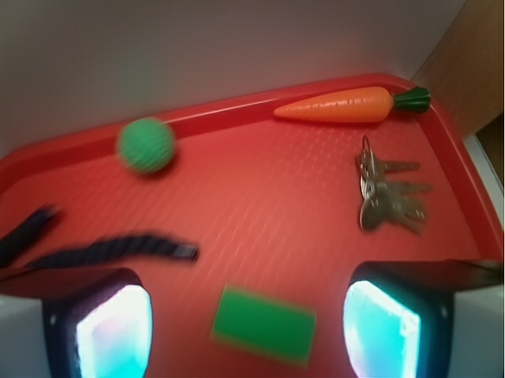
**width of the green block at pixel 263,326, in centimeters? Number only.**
3.7

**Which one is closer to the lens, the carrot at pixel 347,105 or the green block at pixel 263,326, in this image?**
green block

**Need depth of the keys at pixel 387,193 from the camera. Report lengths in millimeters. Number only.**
194

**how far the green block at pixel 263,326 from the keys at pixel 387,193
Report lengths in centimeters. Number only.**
13.3

